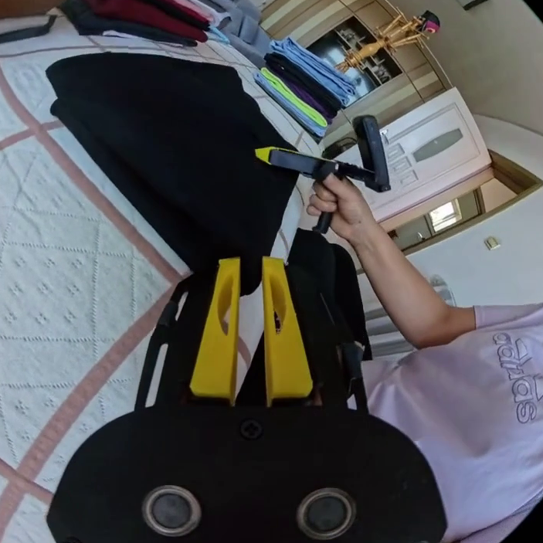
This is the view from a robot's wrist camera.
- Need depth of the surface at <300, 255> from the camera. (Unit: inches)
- The camera is 21.8 inches from the surface at <300, 255>.
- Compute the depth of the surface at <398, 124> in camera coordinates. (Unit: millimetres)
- 1983 millimetres, roughly.
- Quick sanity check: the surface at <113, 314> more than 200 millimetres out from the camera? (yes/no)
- no
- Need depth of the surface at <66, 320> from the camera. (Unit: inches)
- It's roughly 4.3 inches from the lens.
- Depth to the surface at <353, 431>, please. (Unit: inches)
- The surface at <353, 431> sits about 1.9 inches away.
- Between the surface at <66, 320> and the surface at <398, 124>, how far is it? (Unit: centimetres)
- About 305.0 centimetres, straight-line.
